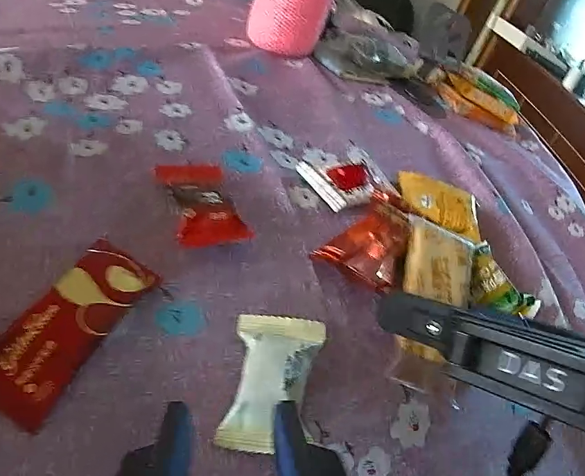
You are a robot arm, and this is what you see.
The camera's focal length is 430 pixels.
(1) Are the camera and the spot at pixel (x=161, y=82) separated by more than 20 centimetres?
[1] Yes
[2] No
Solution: [1]
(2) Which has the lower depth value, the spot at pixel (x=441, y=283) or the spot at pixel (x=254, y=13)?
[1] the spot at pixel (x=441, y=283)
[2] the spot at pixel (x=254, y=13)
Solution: [1]
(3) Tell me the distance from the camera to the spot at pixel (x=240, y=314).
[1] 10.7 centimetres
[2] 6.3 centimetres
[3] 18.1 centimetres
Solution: [3]
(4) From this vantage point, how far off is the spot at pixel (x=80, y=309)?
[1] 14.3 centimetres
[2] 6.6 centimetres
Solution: [1]
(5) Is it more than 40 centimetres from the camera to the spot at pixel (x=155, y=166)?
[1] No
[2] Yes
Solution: [1]
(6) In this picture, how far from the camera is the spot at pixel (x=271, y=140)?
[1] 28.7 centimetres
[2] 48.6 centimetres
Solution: [1]
